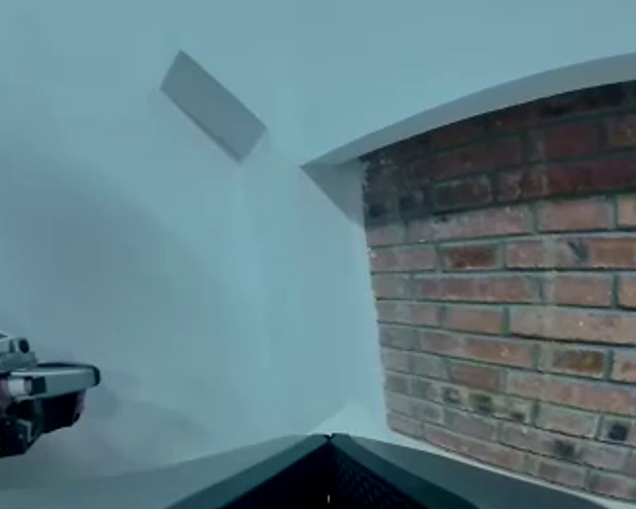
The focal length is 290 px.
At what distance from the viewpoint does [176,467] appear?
1.615ft

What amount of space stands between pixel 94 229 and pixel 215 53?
0.385m

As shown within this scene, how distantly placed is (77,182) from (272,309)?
46.3 cm

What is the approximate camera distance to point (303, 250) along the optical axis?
580mm

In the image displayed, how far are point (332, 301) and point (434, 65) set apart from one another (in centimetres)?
46.1

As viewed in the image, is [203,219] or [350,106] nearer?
[350,106]

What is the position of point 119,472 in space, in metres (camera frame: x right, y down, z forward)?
(-0.406, 0.418, 0.430)

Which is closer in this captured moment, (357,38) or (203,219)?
(357,38)

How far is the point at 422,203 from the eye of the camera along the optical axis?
55.2 centimetres

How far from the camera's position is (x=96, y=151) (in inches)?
19.03

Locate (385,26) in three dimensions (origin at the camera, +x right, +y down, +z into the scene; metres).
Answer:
(0.096, -0.352, 0.390)

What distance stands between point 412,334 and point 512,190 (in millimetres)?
350

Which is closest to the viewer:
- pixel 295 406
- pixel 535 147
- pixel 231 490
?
pixel 231 490

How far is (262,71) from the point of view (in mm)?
541

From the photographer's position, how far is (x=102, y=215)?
48.6 centimetres

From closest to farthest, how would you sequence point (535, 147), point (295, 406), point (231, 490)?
point (231, 490)
point (535, 147)
point (295, 406)

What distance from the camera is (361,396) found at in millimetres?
642

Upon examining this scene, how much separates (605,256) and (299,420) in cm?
67.0

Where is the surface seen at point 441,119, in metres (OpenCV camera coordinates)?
(0.185, -0.209, 0.412)

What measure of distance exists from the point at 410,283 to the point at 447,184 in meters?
0.214

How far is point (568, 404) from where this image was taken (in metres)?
0.352

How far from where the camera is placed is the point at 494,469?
45.0 cm

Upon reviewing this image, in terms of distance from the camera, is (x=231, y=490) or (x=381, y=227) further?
(x=381, y=227)
